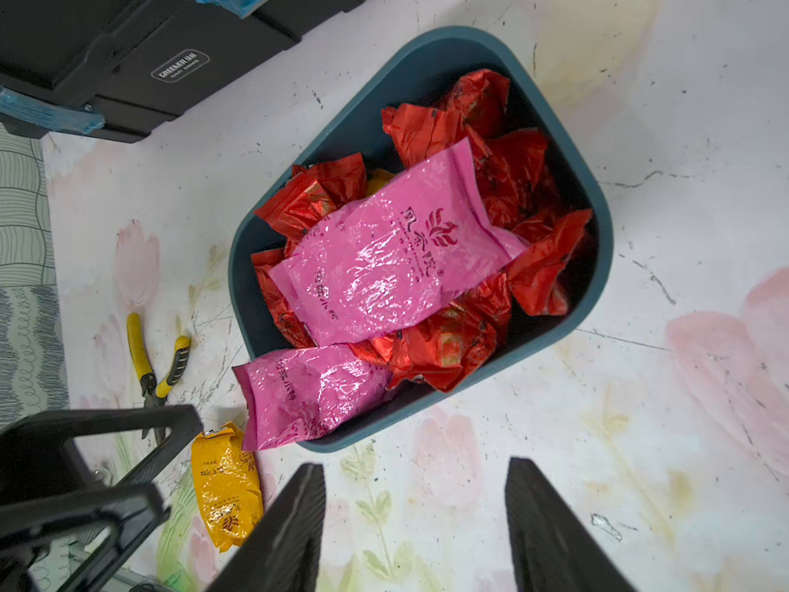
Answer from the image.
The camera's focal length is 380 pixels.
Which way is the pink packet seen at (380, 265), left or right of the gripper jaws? Left
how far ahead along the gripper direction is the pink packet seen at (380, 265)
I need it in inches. Approximately 3.8 inches
